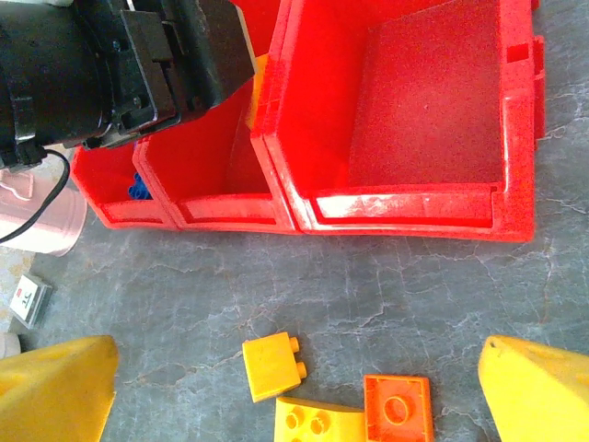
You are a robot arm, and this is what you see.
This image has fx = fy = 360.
Is the yellow brick at (273, 368) farther from the camera than the orange square plate at (398, 410)?
=> yep
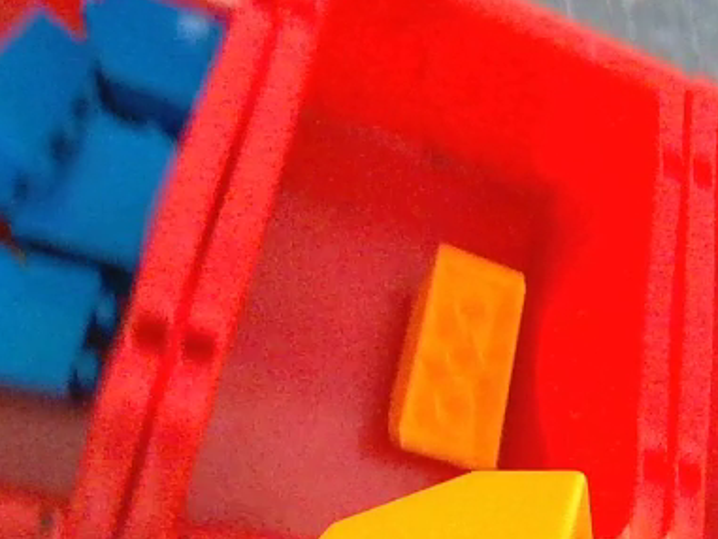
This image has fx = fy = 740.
Is the red containers at (291, 36) farther from the camera than point (91, 453)?
=> yep
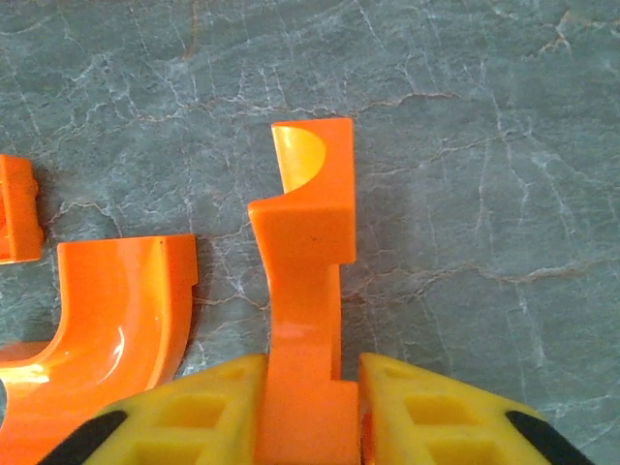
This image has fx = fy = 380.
Is the curved orange lego at (303, 242) farther from the camera than point (75, 326)?
=> nope
